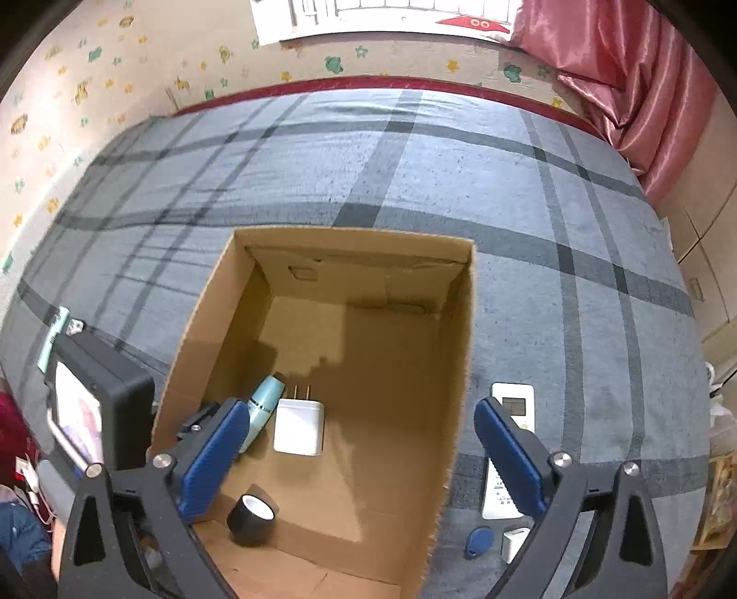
Prompt: Depth comparison between the spot at (265, 406) and the black cylinder at (253, 513): which is farther? Reply in plain English.
Response: That would be the spot at (265, 406).

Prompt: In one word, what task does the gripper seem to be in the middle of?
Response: Packing

Prompt: Could you figure out which of the blue key fob at (478, 542) and the spot at pixel (360, 202) is farther away? Reply in plain English.
Response: Probably the spot at pixel (360, 202).

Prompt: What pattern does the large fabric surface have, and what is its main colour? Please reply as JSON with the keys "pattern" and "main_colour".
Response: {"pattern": "plaid", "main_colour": "grey-blue"}

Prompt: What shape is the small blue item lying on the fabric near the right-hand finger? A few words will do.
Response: A flat, rounded oval

